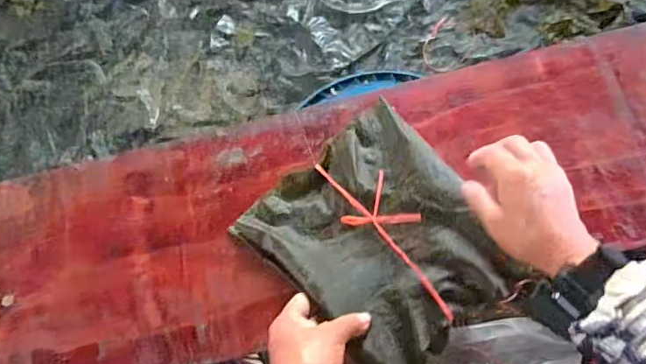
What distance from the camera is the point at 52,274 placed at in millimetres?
559

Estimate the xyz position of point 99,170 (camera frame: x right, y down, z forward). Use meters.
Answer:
(-0.246, -0.013, 0.582)

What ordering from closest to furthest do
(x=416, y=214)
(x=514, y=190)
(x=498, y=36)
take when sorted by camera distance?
(x=514, y=190)
(x=416, y=214)
(x=498, y=36)

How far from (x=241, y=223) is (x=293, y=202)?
2.30 inches

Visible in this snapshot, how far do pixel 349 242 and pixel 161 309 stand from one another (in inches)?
8.09

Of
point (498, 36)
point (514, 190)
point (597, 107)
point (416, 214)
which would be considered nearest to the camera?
point (514, 190)

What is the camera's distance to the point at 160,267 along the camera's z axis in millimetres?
544

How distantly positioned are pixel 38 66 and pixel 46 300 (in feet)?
2.48

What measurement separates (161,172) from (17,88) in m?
0.74

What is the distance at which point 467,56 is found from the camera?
102.6 cm

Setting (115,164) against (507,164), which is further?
(115,164)

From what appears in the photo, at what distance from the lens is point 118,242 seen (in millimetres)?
557

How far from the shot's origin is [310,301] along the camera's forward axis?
0.47 meters

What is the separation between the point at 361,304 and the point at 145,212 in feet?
0.84

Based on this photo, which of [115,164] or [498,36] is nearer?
[115,164]

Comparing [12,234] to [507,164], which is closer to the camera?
[507,164]

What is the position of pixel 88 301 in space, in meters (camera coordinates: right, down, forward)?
(-0.240, 0.124, 0.542)

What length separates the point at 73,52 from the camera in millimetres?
1125

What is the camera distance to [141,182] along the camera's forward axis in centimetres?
57.1

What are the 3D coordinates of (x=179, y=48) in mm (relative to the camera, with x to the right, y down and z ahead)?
(-302, -285, 1100)

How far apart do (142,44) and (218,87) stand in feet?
0.67

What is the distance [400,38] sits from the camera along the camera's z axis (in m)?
1.05

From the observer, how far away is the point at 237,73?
1069 mm
